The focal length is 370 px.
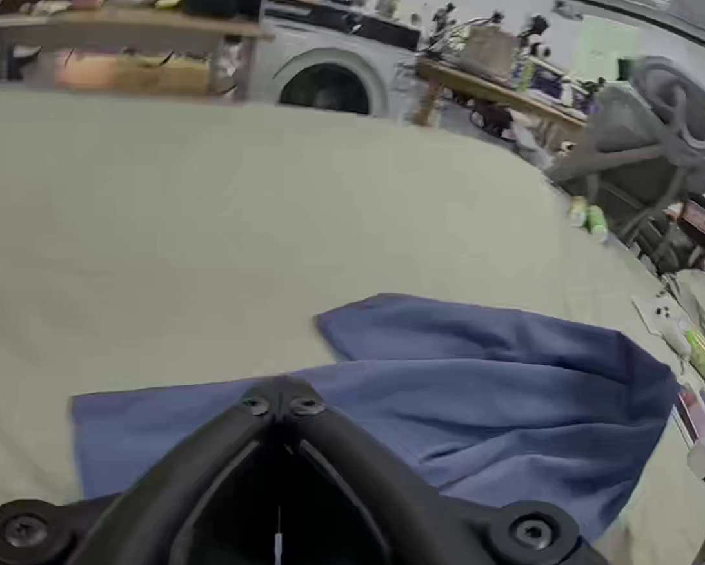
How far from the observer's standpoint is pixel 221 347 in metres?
0.284

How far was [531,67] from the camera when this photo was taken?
1431mm

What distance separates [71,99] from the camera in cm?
53.1

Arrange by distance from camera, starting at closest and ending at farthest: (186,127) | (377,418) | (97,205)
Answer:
(377,418), (97,205), (186,127)

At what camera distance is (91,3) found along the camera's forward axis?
64.4 centimetres

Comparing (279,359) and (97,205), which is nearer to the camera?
(279,359)

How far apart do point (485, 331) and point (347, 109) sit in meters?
1.121

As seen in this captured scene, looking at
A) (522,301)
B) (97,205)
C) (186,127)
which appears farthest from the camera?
(186,127)

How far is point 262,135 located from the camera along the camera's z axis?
63.6cm

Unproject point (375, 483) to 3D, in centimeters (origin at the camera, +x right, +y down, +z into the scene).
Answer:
(0.7, 4.3, 7.2)

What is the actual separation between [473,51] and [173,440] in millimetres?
1645

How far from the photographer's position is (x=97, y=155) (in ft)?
1.357

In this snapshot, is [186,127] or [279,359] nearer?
[279,359]

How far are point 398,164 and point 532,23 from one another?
420.1cm

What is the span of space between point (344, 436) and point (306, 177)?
1.667 ft

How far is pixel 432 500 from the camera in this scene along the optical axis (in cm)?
7.0

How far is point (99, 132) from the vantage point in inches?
18.33

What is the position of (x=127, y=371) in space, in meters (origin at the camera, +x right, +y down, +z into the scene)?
(-0.162, 0.073, 0.234)

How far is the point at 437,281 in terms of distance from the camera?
1.483 ft

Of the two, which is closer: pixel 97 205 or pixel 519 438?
pixel 519 438

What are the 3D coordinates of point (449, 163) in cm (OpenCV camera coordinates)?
(23.5, -26.8, 82.3)

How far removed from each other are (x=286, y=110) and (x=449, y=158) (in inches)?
16.54

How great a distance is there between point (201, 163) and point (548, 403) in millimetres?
531
